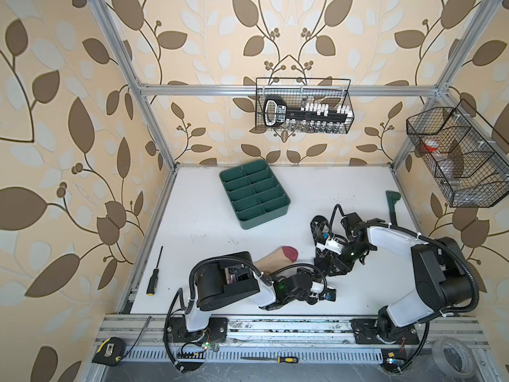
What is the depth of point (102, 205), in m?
0.771
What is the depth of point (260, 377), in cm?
68.1
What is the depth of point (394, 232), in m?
0.603
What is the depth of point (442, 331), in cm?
75.6
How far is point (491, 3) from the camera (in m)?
0.708
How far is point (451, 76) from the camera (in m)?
0.871
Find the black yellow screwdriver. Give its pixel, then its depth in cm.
(153, 282), 83.3 cm
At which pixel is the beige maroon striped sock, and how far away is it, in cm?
(282, 256), 90.1 cm
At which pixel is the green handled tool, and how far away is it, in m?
(393, 196), 1.071 m
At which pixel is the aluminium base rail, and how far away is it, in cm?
(252, 348), 72.5 cm
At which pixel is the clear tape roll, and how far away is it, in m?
(453, 356), 0.711 m
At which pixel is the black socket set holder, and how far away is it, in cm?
(276, 112), 84.9 cm
